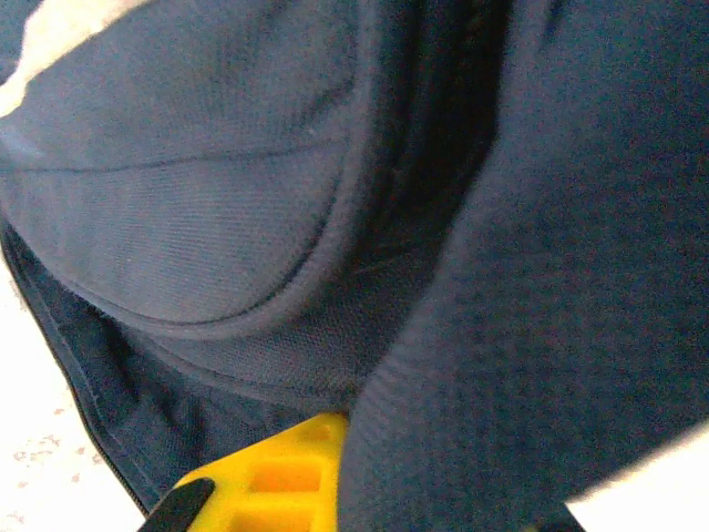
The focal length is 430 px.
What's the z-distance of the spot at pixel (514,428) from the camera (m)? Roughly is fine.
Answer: I'd estimate 0.05 m.
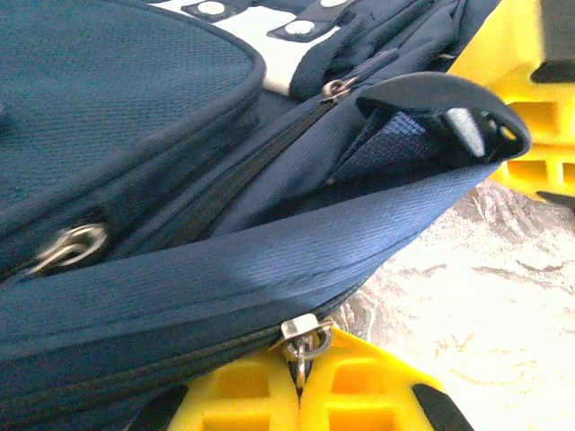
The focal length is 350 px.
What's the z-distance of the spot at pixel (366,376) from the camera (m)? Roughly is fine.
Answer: I'd estimate 0.07 m.
